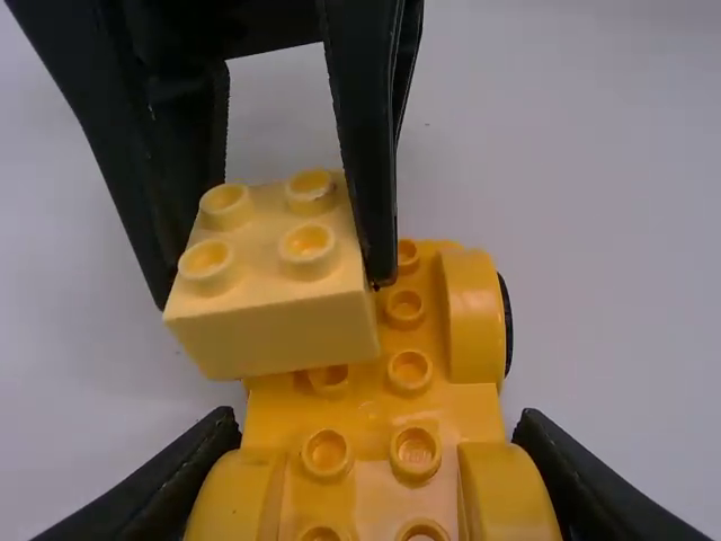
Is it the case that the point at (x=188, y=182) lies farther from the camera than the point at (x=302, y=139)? nope
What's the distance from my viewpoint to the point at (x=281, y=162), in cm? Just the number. 17.2
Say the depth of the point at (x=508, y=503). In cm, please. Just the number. 6.6
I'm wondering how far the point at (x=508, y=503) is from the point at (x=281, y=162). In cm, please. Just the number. 14.3
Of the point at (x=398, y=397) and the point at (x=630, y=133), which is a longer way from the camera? point at (x=630, y=133)
